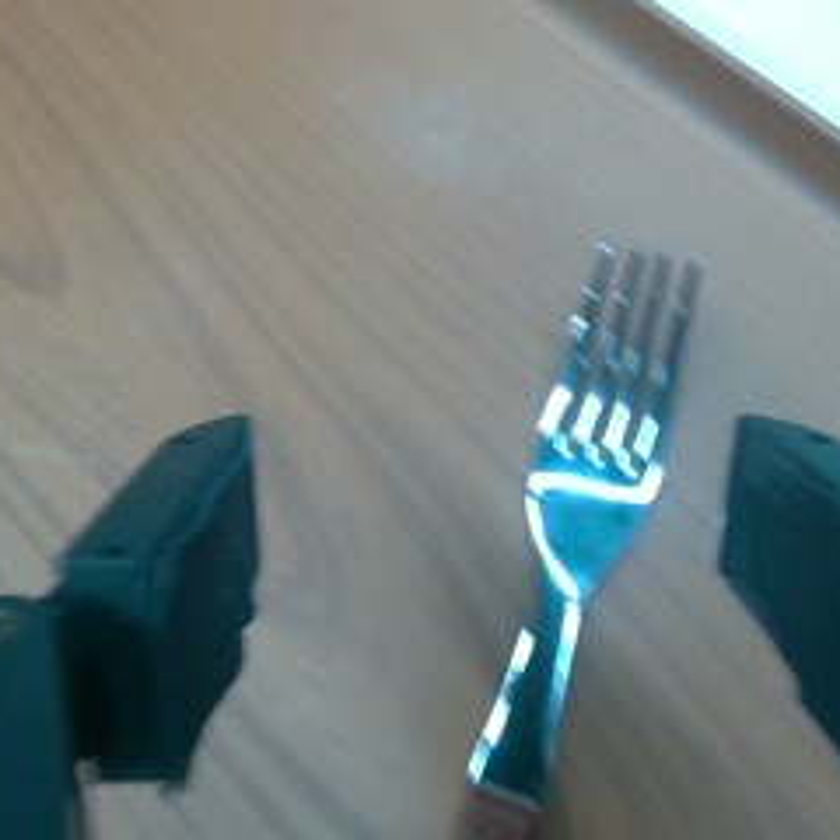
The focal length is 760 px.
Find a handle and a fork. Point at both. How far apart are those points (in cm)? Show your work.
Handle: at (512, 747), depth ≈ 14.2 cm
Fork: at (596, 477), depth ≈ 15.8 cm
Gap in the image plane ≈ 5.3 cm
Depth gap = 15.8 − 14.2 = 1.6 cm
Total distance = √(gap in the image plane² + depth gap²) = √(5.3² + 1.6²) = 5.5 cm
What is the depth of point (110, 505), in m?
0.077
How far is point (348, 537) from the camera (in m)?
0.160
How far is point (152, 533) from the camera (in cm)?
7.1
